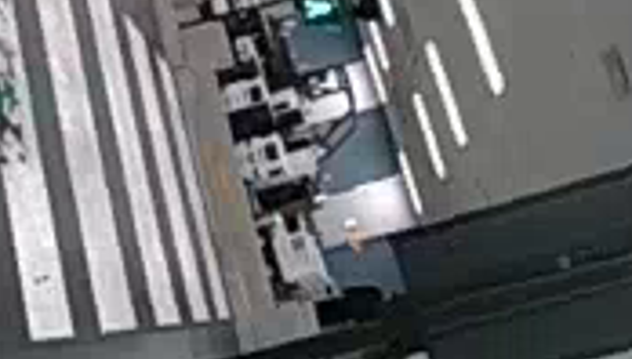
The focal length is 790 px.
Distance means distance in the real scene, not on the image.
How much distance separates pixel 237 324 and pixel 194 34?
8.693 feet

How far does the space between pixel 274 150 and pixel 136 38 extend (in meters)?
3.14

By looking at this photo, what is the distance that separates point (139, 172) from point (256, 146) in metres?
3.85

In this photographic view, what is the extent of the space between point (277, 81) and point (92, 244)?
505.0 cm

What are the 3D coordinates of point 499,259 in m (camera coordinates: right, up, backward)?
(0.358, -0.156, -1.691)

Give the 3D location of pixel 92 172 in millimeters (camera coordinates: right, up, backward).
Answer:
(-1087, 32, -3729)

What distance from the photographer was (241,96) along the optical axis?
328.49 inches

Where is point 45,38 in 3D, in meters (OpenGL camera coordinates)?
(-1.258, 0.654, -3.486)

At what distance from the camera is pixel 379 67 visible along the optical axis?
8185 mm

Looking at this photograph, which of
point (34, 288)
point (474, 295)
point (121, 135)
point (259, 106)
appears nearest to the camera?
point (474, 295)

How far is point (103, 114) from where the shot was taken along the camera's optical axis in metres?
4.20

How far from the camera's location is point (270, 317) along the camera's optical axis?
7.32 meters

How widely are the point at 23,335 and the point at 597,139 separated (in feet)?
12.22

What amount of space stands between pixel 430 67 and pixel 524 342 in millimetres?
6316

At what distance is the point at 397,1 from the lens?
25.067 ft

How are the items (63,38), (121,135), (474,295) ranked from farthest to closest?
(121,135) > (63,38) > (474,295)

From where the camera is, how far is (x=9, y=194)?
8.710ft

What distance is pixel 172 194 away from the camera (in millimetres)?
5498

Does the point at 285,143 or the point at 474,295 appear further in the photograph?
the point at 285,143

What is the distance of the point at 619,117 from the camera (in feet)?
15.18

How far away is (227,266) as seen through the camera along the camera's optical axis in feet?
23.58

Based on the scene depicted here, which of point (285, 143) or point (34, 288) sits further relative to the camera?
point (285, 143)
